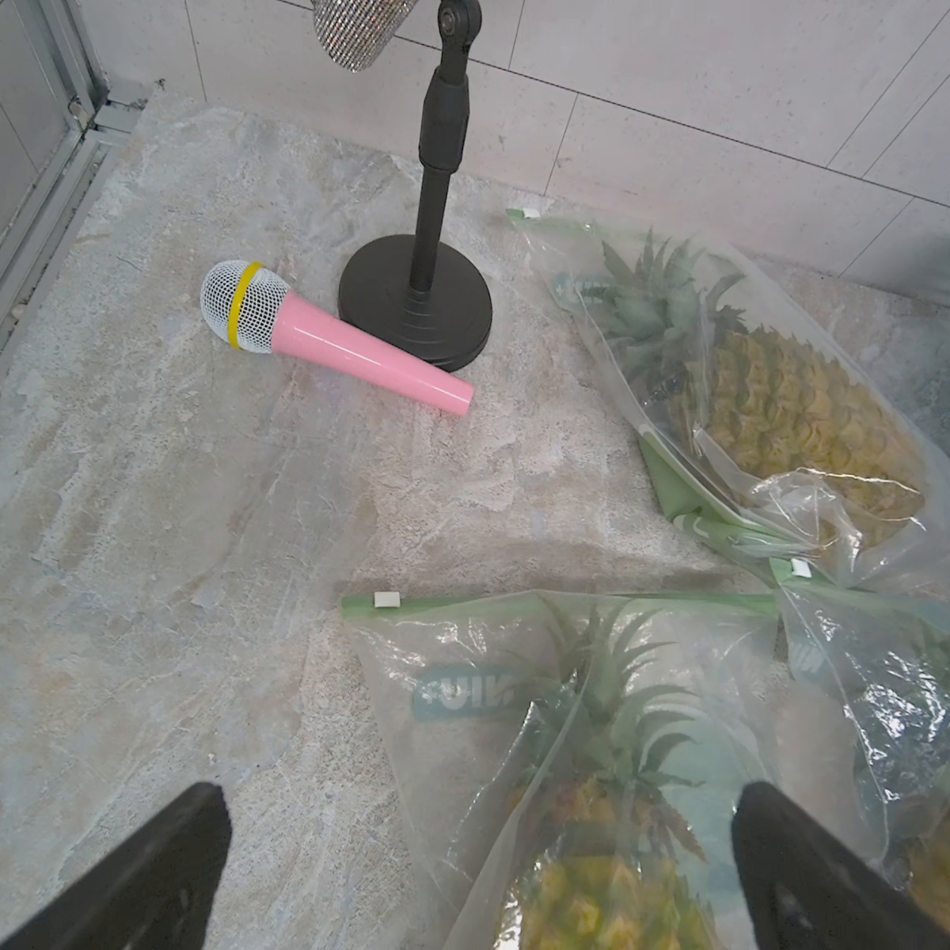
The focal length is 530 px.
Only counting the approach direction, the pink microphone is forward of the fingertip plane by 27.0 centimeters.
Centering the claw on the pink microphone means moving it 13.5 centimeters left and 3.6 centimeters up.
